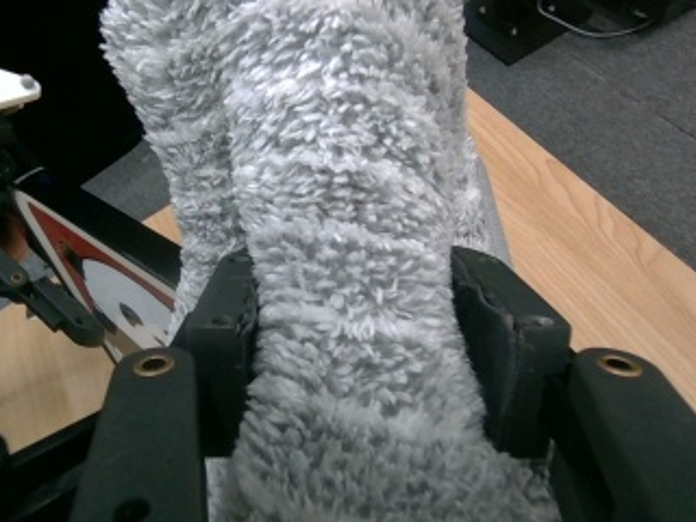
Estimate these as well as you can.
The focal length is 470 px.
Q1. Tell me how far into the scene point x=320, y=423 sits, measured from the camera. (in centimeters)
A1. I'd say 7.4 centimeters.

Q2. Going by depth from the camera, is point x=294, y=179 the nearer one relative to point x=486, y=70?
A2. yes

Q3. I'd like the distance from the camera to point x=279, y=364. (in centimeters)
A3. The depth is 7.6 centimeters.

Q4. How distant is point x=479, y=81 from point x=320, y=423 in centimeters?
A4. It's about 146.4 centimeters.

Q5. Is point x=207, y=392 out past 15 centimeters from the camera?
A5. no

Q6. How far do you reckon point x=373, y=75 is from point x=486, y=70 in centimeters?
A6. Roughly 147.1 centimeters in a straight line.

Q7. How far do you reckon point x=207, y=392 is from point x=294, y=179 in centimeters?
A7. About 3.7 centimeters.

